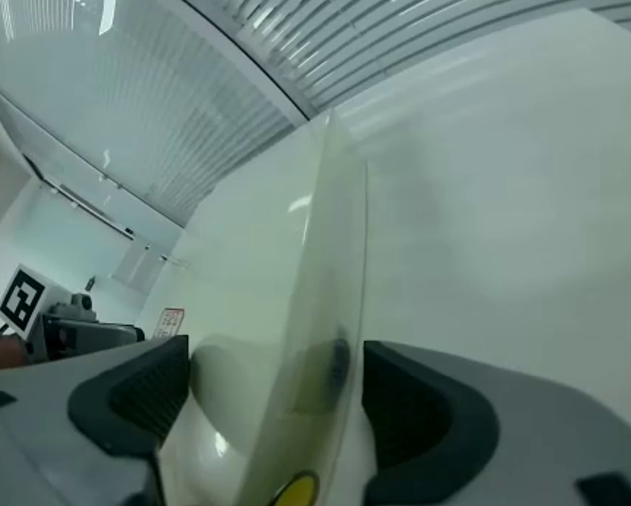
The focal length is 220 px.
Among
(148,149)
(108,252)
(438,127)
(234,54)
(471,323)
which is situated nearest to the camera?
(471,323)

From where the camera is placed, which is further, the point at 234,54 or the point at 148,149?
the point at 148,149

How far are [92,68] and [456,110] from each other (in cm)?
78.9

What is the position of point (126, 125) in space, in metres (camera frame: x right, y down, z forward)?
(-0.587, -0.399, 0.467)

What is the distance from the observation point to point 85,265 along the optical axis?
177.8 cm

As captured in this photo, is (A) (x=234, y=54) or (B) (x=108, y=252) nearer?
(A) (x=234, y=54)

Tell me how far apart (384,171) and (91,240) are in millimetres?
3153

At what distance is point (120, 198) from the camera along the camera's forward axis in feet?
3.111

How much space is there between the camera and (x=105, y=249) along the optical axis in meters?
1.952

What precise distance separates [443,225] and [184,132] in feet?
2.076

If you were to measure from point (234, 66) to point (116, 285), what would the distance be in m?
2.974

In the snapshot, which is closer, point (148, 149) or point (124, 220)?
point (148, 149)

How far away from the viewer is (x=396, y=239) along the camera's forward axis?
138 millimetres

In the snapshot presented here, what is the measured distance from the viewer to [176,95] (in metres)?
0.371

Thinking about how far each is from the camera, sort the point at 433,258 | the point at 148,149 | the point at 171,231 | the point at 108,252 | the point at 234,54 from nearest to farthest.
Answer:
the point at 433,258, the point at 234,54, the point at 148,149, the point at 171,231, the point at 108,252

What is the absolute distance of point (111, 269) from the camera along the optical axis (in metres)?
2.011

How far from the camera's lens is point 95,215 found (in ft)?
6.006

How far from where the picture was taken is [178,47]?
26.5 cm

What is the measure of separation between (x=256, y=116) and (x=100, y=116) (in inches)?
23.72

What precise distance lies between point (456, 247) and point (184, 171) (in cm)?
78.9

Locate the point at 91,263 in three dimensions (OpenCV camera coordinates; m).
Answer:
(-2.634, 0.213, 1.832)

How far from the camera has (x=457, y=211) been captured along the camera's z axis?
0.390 ft

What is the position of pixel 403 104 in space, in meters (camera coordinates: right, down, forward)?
(0.097, -0.149, 0.196)
